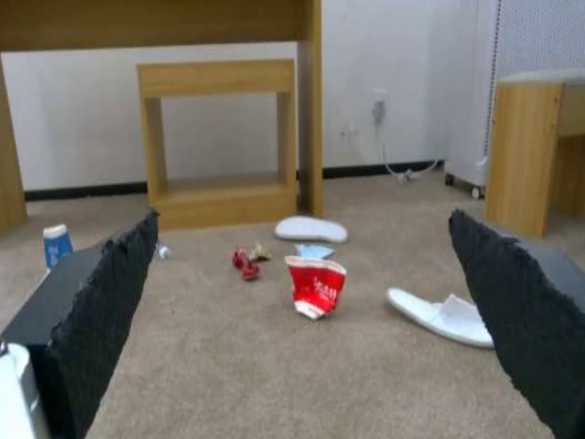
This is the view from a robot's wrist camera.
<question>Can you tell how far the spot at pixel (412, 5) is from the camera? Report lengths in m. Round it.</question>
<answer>2.06 m</answer>
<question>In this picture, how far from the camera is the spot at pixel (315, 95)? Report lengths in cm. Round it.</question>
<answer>139 cm</answer>
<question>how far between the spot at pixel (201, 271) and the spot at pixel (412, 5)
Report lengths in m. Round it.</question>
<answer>1.71 m</answer>
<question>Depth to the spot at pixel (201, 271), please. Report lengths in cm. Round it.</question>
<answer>110 cm</answer>
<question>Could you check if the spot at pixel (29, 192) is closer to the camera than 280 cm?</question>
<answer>yep</answer>
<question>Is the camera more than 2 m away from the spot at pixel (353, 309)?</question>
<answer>nope</answer>
